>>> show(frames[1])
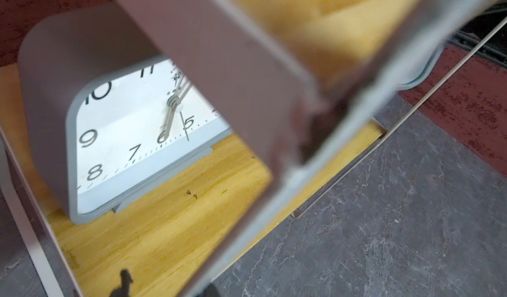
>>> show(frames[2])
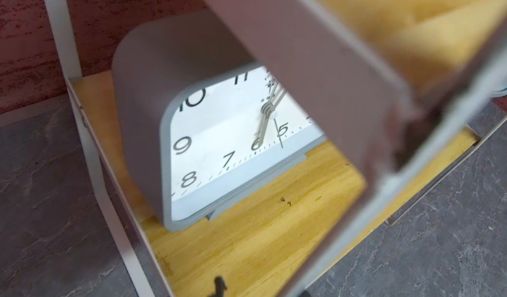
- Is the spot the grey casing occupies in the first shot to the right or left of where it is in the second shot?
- Left
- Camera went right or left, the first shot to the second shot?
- Left
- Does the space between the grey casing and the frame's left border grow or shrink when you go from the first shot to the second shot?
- Grow
